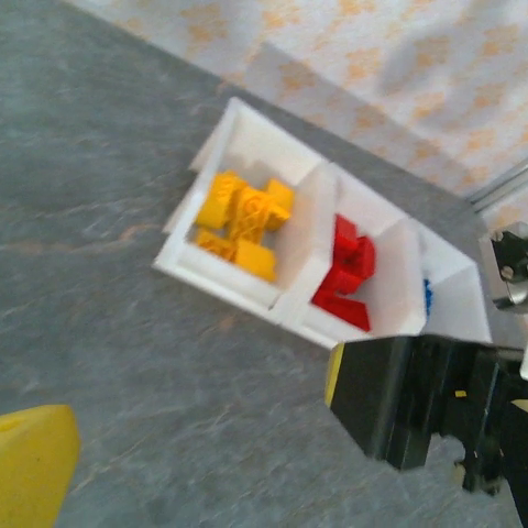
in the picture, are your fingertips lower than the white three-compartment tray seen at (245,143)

yes

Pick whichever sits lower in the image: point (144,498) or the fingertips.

point (144,498)

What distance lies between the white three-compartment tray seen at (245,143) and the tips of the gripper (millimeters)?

385

